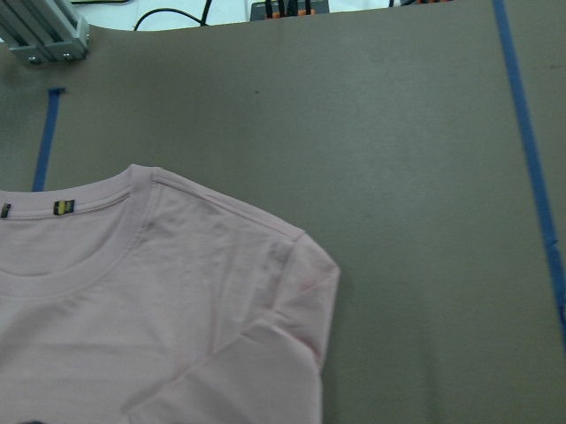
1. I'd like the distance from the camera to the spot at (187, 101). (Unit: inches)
14.1
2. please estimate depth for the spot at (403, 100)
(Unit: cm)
33.9
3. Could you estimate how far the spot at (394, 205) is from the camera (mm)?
311
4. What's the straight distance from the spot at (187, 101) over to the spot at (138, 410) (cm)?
24.7
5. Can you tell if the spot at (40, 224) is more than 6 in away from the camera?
Yes
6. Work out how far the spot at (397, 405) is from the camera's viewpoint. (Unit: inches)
10.5
